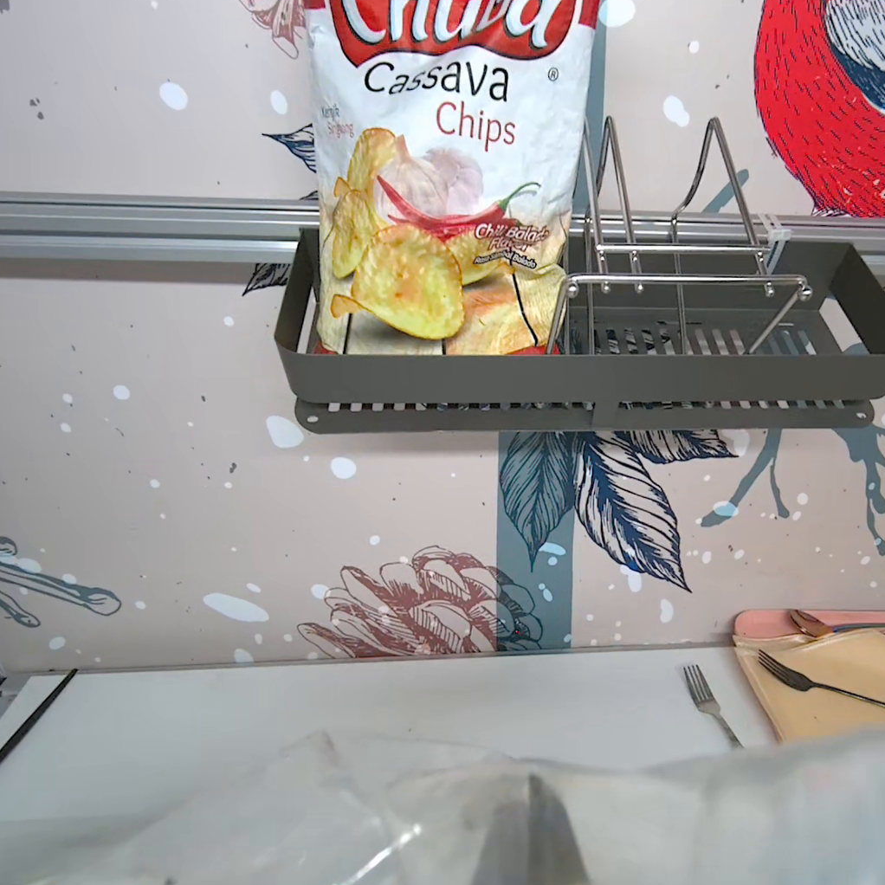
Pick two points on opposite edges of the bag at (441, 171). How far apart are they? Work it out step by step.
Physical size ≈ 14.9 cm
Opposite edges: (318, 171), (575, 171)
Size in pixels = 575 − 318 = 257 px
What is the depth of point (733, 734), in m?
0.567
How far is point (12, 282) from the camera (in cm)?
45.6
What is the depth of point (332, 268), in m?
0.347
